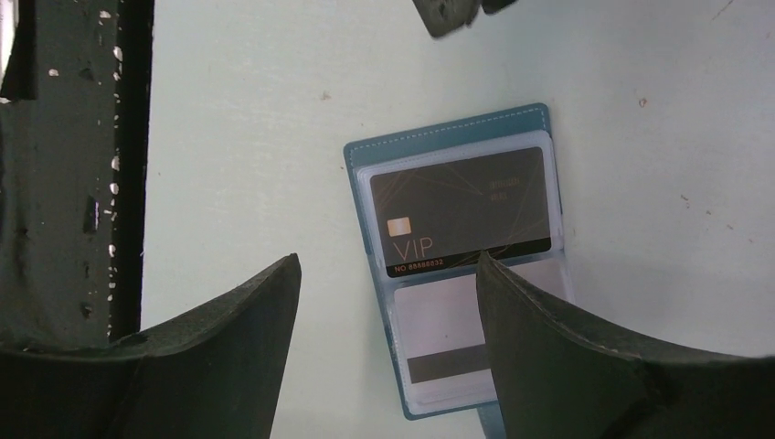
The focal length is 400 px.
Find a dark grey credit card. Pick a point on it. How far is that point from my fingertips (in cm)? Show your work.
Where the fingertips would meet: pixel (386, 264), depth ≈ 14.9 cm
Dark grey credit card: pixel (461, 208), depth ≈ 19.6 cm
Forward = object depth - fingertip depth = 19.6 - 14.9 = 4.7 cm
Right of the fingertips ≈ 3.6 cm
Down from the fingertips ≈ -2.3 cm
Distance = √(forward² + right² + down²) = √(4.7² + 3.6² + (-2.3)²) = 6.4 cm
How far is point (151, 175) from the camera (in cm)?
20.3
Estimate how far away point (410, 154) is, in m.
0.195
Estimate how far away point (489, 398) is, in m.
0.202
